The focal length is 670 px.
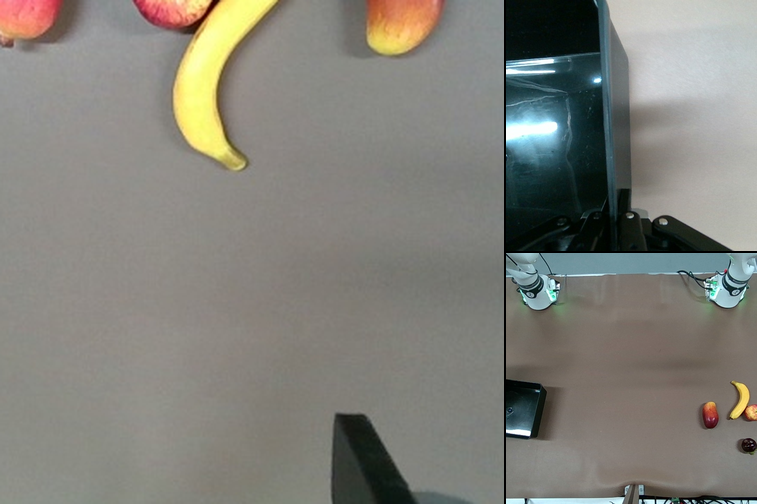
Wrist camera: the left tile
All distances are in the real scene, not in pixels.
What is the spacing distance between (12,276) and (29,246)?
3.9 centimetres

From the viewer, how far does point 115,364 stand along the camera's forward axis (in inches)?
27.01

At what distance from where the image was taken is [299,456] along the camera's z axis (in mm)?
711

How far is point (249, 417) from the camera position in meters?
0.70

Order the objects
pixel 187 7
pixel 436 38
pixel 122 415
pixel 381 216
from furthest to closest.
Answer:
pixel 122 415, pixel 381 216, pixel 436 38, pixel 187 7

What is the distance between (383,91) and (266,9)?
0.13 metres

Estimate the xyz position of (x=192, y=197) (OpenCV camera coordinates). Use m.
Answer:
(-0.058, -0.053, 0.639)

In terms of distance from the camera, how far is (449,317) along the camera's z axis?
0.67 m

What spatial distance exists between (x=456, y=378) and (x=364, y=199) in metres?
0.20

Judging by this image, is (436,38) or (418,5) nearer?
(418,5)

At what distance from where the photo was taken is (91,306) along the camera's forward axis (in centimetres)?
67.0

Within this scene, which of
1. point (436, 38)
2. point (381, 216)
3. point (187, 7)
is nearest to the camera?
point (187, 7)

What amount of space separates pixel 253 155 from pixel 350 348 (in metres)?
0.21

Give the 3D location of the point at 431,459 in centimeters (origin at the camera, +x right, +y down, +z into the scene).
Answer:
(17.7, 20.8, 70.9)

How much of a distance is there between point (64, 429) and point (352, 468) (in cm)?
62.5

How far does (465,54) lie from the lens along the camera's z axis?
601mm

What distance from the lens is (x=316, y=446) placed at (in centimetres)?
70.7

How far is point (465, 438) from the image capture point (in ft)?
2.30

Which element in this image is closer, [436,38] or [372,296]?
[436,38]

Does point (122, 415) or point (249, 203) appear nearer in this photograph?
point (249, 203)

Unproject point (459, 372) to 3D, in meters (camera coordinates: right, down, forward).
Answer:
(0.200, 0.116, 0.683)

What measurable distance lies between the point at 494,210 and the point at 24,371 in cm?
49.4

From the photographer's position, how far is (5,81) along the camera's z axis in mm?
609
